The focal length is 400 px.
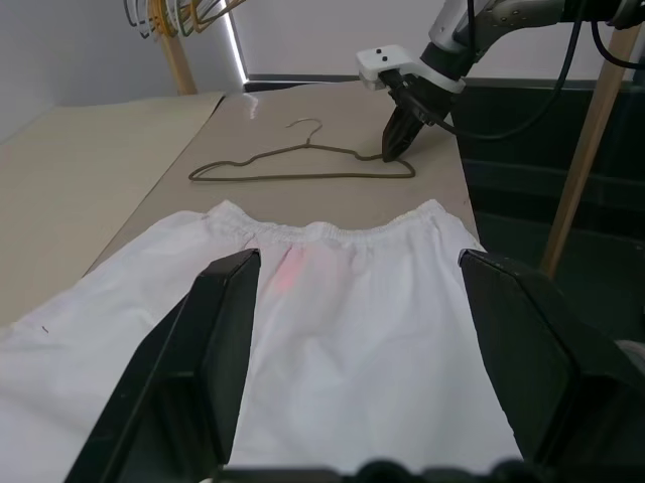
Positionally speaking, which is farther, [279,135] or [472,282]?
[279,135]

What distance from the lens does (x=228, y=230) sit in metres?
0.416

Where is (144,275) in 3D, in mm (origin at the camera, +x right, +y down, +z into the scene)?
(-174, 32, 388)

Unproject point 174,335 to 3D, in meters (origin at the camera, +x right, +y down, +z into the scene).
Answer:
(-0.024, 0.016, 0.066)

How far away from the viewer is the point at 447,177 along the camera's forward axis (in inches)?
17.39

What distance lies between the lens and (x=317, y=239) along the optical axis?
39.1cm

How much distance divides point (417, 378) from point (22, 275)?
42.5 cm

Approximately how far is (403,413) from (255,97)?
0.652m

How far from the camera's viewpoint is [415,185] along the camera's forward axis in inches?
17.38

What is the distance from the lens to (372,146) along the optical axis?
528 mm

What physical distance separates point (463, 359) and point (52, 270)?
1.373 ft

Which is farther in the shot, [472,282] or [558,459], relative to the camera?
[472,282]

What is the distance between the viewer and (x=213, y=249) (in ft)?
1.316

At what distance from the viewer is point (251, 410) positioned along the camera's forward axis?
0.269 metres

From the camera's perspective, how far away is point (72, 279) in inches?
16.08

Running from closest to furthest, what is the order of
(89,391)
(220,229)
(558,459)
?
(558,459), (89,391), (220,229)

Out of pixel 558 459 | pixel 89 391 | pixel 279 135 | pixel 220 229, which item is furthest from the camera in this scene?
pixel 279 135

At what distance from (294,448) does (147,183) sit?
0.424 metres

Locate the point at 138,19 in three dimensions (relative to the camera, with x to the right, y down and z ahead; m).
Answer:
(-0.299, -0.364, 0.641)

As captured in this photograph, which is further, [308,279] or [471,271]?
[308,279]

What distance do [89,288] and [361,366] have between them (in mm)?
280

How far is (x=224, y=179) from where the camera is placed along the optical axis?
520mm

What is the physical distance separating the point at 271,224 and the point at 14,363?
0.255 m
